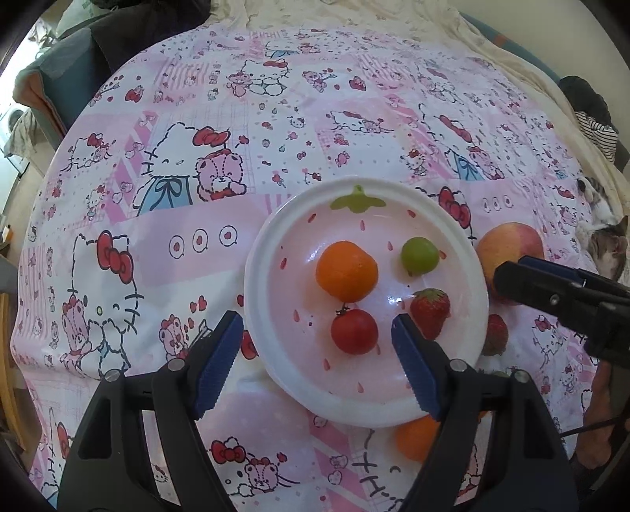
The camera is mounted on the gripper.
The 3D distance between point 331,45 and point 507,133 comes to 386 millimetres.
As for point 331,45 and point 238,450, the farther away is point 331,45.
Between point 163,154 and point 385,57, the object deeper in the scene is point 385,57.
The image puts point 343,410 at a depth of 130 millimetres.
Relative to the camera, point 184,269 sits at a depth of 166 millimetres.
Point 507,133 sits 303 millimetres from the camera.
